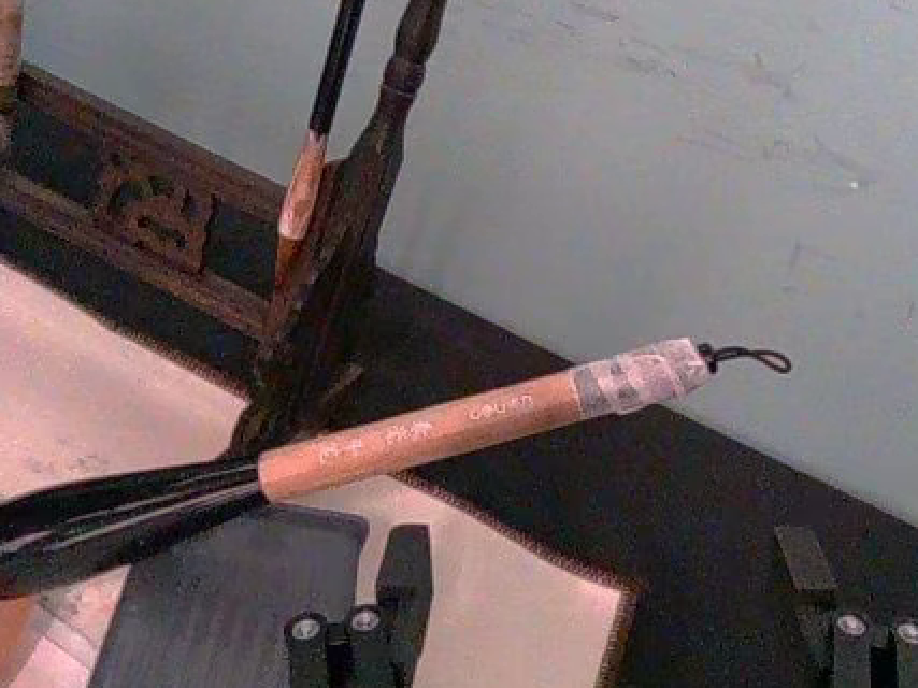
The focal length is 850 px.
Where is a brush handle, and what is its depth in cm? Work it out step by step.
Pixel: (618, 385)
Edges: (260, 483), (703, 361)
Size in pixels = √((703 - 260)² + (483 - 361)²) = 459 px
True size ≈ 11.6 cm
Depth = focal length · true size / size in pixels = 850 · 11.6 / 459 = 21.5 cm
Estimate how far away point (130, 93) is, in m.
0.51
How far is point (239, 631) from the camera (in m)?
0.21
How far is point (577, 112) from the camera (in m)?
0.44
